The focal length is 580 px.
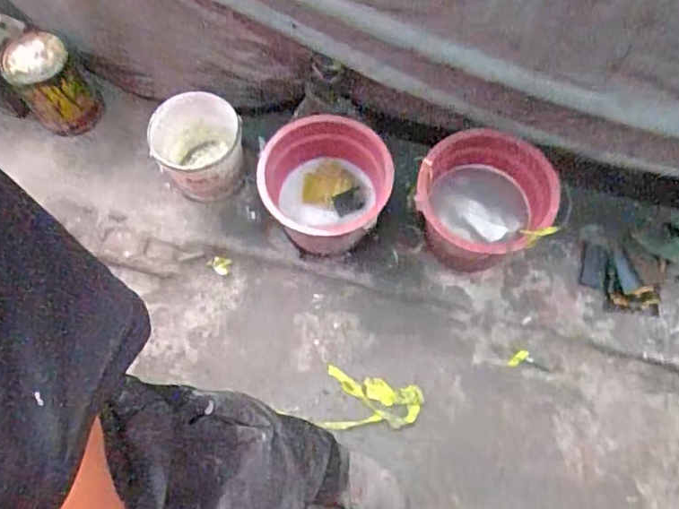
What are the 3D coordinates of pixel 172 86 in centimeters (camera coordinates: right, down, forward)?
(-45.0, -45.3, 156.1)

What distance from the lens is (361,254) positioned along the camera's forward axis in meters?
1.442

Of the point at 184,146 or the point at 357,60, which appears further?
the point at 184,146

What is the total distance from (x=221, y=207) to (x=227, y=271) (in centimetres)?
16.8

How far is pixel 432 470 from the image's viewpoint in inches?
51.75

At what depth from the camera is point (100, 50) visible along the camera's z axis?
1.468 meters

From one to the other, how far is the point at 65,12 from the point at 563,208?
1.272 meters

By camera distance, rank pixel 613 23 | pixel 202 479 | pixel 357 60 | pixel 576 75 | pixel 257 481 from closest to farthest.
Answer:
pixel 202 479 → pixel 257 481 → pixel 613 23 → pixel 576 75 → pixel 357 60

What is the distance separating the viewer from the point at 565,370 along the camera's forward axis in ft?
4.513

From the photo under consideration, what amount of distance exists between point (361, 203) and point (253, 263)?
1.091 feet

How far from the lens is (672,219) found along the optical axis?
134.7 cm

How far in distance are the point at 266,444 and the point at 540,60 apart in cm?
89.3

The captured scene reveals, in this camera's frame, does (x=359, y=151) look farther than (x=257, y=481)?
Yes

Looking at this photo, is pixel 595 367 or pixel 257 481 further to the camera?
pixel 595 367

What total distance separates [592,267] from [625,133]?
13.07 inches

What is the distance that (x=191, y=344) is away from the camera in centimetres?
141.5

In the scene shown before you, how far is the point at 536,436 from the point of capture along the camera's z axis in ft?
4.416

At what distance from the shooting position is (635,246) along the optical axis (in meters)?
1.381

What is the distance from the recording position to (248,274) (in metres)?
1.512

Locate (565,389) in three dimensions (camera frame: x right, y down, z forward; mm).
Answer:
(530, 317, 1370)

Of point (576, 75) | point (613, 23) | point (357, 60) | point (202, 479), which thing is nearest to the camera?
point (202, 479)

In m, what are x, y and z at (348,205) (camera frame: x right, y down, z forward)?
(0.021, -0.118, 1.404)

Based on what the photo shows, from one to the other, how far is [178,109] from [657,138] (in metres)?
1.127
